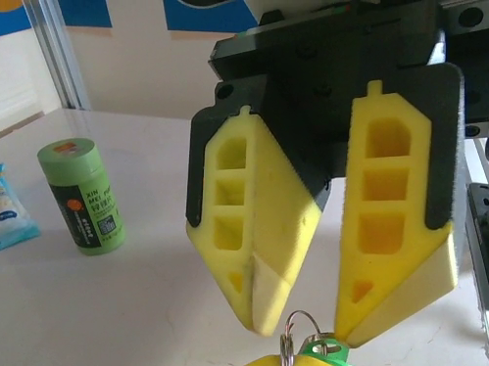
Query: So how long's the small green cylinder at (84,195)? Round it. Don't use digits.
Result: Twelve centimetres.
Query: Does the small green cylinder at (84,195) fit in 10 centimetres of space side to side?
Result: Yes.
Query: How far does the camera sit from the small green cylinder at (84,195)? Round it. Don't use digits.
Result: Thirty-five centimetres.
